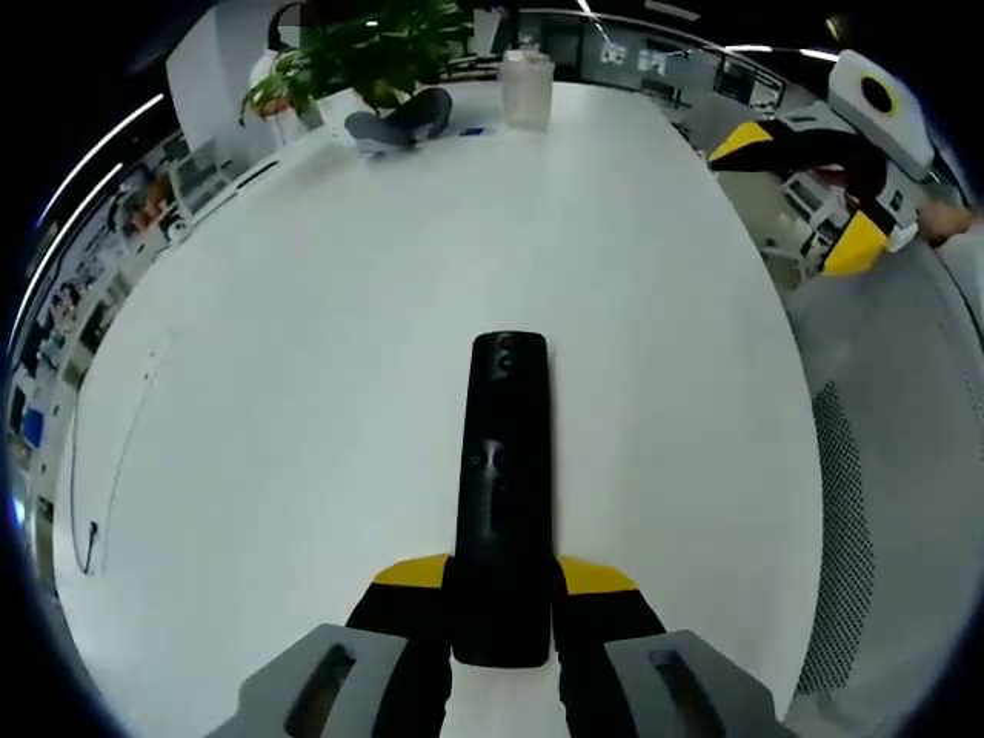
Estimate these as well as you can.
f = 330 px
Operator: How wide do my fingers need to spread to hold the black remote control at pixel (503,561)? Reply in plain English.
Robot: About 3.6 cm.
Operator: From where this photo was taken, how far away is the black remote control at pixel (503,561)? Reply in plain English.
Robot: It's roughly 10.5 cm from the lens.
